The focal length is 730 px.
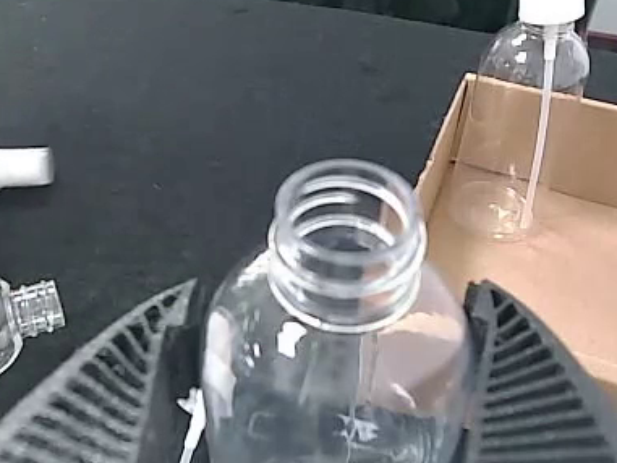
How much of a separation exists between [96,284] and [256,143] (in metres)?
0.107

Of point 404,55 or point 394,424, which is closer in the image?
point 394,424

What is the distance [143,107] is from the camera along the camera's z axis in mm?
373

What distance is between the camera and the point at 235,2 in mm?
442

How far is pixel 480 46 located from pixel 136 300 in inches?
9.78

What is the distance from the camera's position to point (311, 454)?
0.116 m

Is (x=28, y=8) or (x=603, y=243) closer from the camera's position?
(x=603, y=243)

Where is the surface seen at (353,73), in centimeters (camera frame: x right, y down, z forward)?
(2.5, -8.6, 39.8)

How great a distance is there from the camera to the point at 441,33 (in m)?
0.429

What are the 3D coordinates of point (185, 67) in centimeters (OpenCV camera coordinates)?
(-6.8, -9.1, 39.8)

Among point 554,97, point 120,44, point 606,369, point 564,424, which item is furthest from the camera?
point 120,44

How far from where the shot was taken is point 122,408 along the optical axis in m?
0.102

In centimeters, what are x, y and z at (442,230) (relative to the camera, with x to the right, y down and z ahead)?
(6.0, -0.1, 33.1)

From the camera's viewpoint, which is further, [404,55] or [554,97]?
[404,55]

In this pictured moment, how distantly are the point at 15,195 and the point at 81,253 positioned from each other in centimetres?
5.0

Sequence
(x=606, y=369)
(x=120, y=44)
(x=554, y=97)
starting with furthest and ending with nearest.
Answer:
(x=120, y=44) > (x=554, y=97) > (x=606, y=369)

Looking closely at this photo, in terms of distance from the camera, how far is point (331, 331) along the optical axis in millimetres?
108

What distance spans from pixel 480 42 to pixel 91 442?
374 millimetres

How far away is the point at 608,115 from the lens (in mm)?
329

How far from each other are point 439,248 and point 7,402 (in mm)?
183

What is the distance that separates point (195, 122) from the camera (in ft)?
1.204

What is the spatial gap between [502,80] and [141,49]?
0.211 m

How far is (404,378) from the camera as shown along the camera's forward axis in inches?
4.33
